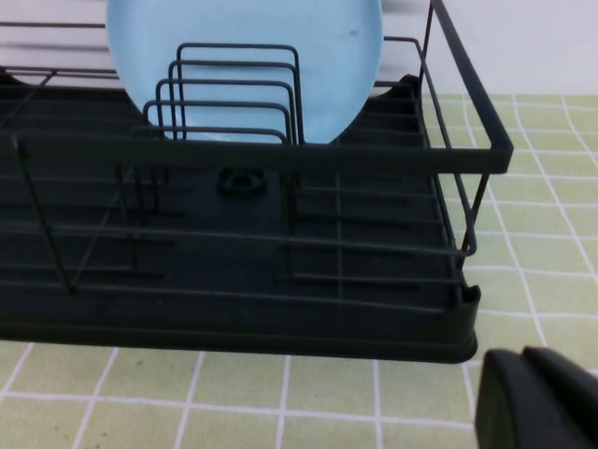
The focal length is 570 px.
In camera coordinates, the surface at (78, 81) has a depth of 20.7 inches.
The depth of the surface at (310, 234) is 14.5 inches.
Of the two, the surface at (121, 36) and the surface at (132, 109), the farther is the surface at (132, 109).
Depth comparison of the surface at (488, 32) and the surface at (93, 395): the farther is the surface at (488, 32).
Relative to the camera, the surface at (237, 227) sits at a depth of 14.5 inches.
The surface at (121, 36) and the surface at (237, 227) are 5.6 inches apart.
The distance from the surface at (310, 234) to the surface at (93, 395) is 6.3 inches.
